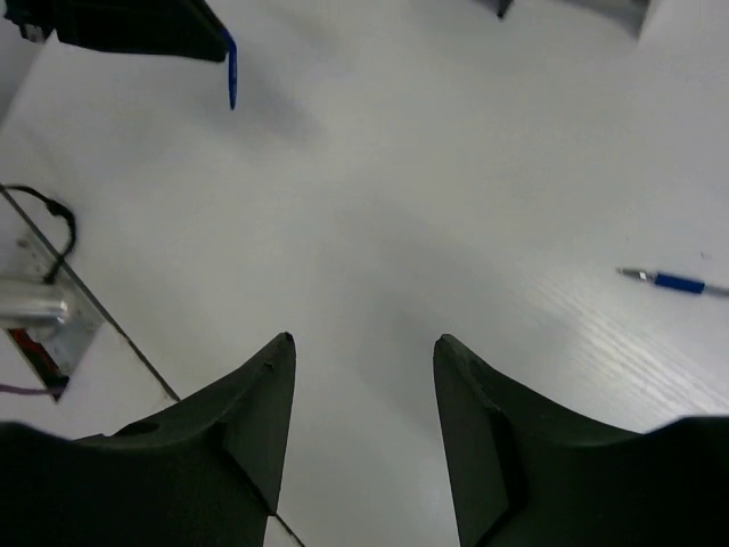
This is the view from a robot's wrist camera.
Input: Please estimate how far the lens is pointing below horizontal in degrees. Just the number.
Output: 66
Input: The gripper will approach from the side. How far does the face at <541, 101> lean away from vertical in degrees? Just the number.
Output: 90
